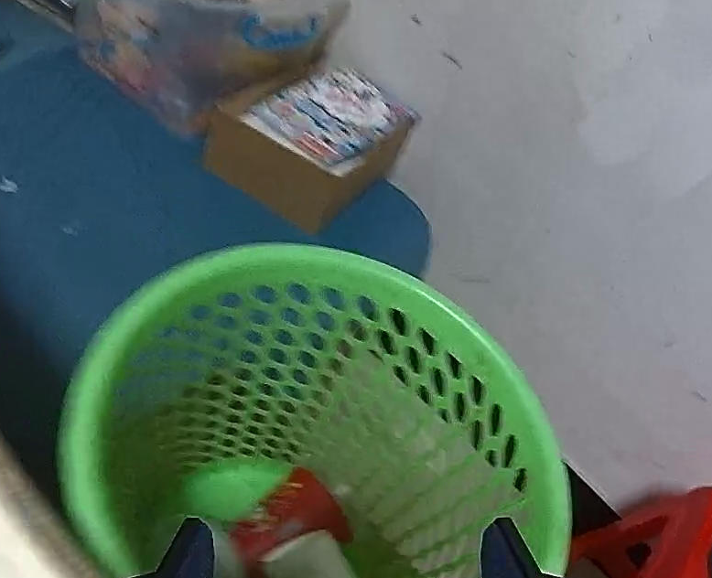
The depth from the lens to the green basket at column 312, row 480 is 42.6 centimetres.
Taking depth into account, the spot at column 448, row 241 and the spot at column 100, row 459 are 79.4 centimetres apart.
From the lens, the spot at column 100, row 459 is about 22.3 centimetres away.
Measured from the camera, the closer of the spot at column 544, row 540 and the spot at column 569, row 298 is the spot at column 544, row 540.
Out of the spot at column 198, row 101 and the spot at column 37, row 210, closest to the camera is the spot at column 37, row 210.
